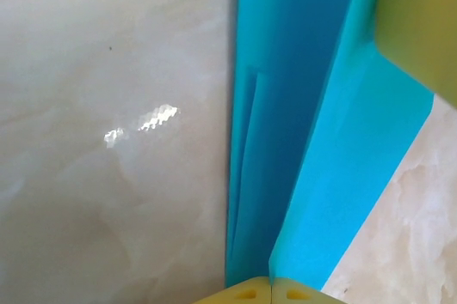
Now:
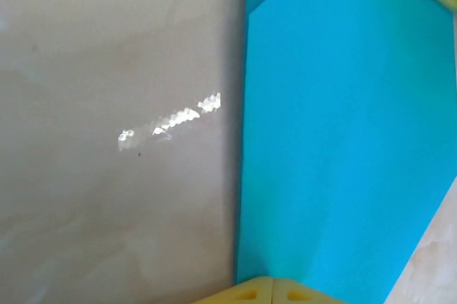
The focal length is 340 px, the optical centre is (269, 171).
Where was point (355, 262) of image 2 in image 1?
[342, 177]
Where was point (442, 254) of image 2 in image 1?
[430, 179]
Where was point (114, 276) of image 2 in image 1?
[97, 174]
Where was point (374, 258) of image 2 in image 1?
[361, 175]
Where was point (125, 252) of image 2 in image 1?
[106, 149]
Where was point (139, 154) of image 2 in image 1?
[113, 50]
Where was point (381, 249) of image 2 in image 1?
[367, 166]
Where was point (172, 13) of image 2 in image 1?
out of view
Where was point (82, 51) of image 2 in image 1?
out of view
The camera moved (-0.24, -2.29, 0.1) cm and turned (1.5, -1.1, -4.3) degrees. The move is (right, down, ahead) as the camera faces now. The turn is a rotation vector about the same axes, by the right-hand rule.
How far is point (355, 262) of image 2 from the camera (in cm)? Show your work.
In image 1: (342, 177)
Lens distortion: small
Without the rotation = (342, 177) rotated by (-1.5, 1.1, 4.3) degrees = (348, 192)
Shift in y = 192 - 262 = -70 px
Pixels from centre = 192 - 171 = 21 px
Depth = (focal length · move down - pixels from centre · move ahead) / shift = (340 · (-2.29) - 21 · 0.1) / (-70) = (-778.6 - 2.1) / (-70) = -780.7 / (-70) = 11.2 cm
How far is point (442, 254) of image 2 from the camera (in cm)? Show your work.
In image 1: (430, 179)
Lens distortion: small
Without the rotation = (430, 179) rotated by (-1.5, 1.1, 4.3) degrees = (437, 200)
Shift in y = 200 - 254 = -54 px
Pixels from centre = 200 - 171 = 29 px
Depth = (focal length · move down - pixels from centre · move ahead) / shift = (340 · (-2.29) - 29 · 0.1) / (-54) = (-778.6 - 2.9) / (-54) = -781.5 / (-54) = 14.5 cm
